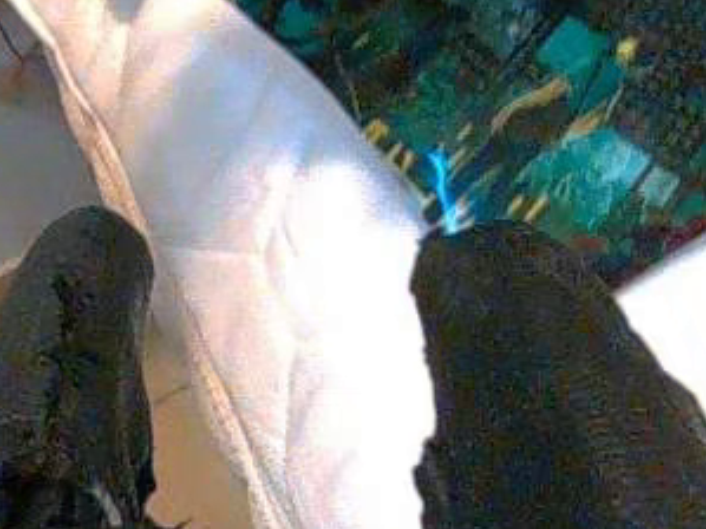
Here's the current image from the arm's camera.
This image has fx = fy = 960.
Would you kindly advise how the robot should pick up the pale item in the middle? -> Gently pinch a fold or edge
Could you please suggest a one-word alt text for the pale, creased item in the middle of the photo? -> Fabric
please estimate depth for pixel (404, 17) -> about 25.8 cm
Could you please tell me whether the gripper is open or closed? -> The gripper is open, with its two dark fingers apart.
Tell me how much more distant pixel (220, 38) is than pixel (17, 473). -> about 30.1 cm
